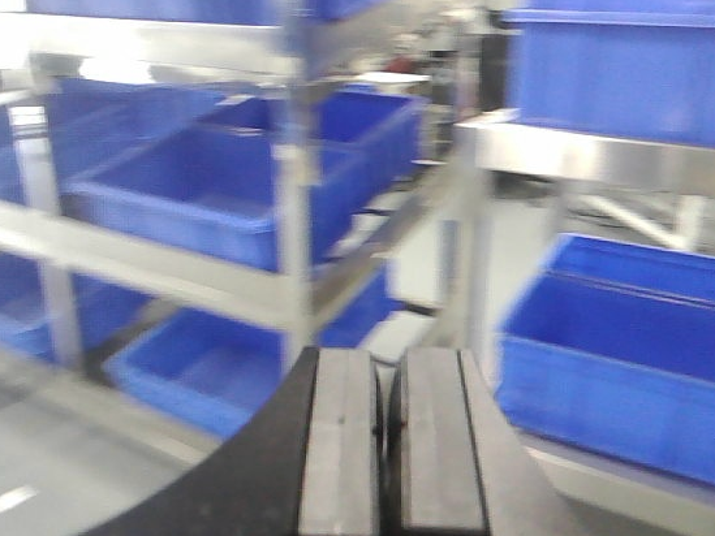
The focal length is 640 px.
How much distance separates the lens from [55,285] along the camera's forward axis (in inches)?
59.05

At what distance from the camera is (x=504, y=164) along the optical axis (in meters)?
0.881

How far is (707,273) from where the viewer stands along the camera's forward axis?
3.787 feet

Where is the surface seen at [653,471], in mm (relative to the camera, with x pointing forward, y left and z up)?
(1006, -459, -316)

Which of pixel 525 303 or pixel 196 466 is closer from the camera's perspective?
pixel 196 466

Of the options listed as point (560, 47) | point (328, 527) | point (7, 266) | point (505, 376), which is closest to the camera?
point (328, 527)

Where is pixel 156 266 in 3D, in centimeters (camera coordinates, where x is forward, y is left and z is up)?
(129.7, 40.2, 0.5)

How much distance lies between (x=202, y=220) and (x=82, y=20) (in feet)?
1.397

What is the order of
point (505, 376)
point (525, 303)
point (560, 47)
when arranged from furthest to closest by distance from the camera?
point (525, 303)
point (505, 376)
point (560, 47)

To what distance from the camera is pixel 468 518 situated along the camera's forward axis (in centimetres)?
7.4

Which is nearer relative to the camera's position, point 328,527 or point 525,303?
point 328,527

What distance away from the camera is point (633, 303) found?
1.208 m

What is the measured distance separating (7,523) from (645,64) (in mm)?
1458

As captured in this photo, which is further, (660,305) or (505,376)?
(660,305)

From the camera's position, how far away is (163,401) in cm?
140.1

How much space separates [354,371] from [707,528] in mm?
1042

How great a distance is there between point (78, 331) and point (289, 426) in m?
1.651

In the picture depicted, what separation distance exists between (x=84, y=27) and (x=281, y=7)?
46.8 cm

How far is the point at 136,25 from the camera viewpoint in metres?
1.102

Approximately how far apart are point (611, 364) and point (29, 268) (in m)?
1.680

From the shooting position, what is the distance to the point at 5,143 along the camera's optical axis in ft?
5.684

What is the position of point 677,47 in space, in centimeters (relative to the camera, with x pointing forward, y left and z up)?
(76.3, -38.5, 26.6)

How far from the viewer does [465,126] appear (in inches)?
34.45
